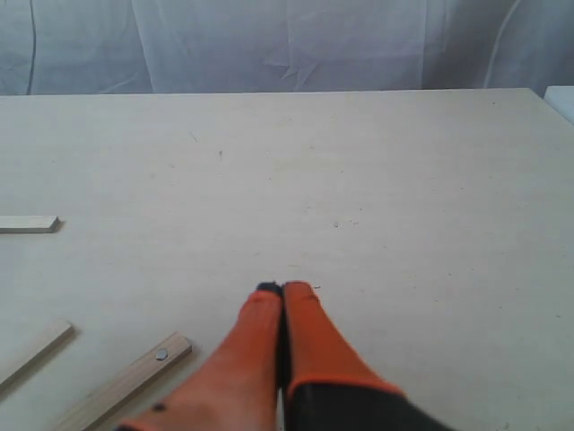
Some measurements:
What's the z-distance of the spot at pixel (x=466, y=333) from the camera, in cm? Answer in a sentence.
Looking through the camera, the spot at pixel (x=466, y=333) is about 31.4 cm away.
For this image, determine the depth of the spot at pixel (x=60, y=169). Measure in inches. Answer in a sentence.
The spot at pixel (x=60, y=169) has a depth from the camera of 19.9 in.
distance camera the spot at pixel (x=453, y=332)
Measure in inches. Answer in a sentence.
From where the picture was taken, the spot at pixel (x=453, y=332) is about 12.4 in away.
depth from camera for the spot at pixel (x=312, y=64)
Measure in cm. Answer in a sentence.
The z-distance from the camera to the spot at pixel (x=312, y=64) is 74.9 cm.
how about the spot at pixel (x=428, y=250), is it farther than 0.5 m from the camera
nope
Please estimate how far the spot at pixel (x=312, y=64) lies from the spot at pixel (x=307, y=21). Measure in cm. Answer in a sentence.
The spot at pixel (x=312, y=64) and the spot at pixel (x=307, y=21) are 6.8 cm apart.
